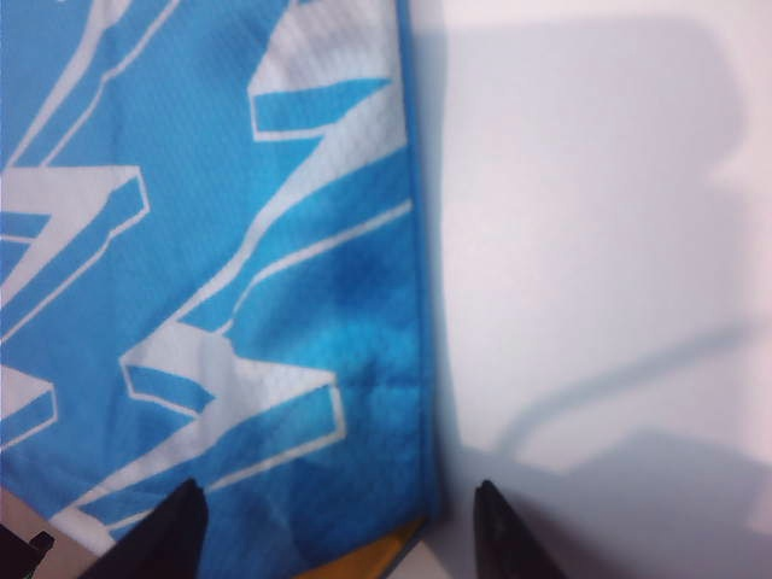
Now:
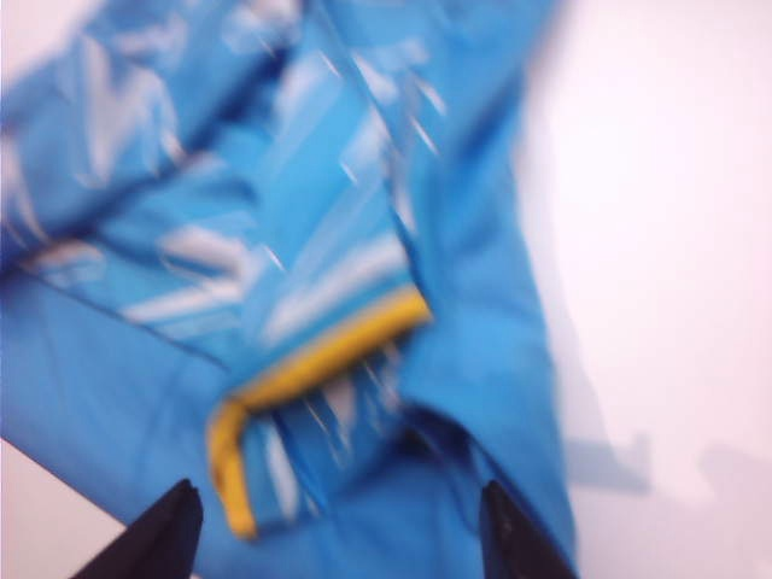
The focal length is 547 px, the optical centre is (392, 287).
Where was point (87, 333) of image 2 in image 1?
out of view
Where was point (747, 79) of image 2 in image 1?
out of view
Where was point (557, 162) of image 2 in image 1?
out of view
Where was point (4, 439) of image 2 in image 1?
out of view
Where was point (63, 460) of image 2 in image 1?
out of view
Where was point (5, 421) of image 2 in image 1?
out of view
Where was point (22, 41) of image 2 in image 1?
out of view
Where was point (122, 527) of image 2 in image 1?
out of view
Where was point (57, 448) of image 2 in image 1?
out of view
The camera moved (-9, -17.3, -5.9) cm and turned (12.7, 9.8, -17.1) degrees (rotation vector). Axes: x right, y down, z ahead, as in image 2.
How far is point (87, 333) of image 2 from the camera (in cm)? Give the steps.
Same point in image 1: out of view, so can't triangulate
Depth by eye ≈ 29.3 cm
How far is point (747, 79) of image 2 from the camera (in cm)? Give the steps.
Same point in image 1: out of view, so can't triangulate
Depth by eye ≈ 20.8 cm
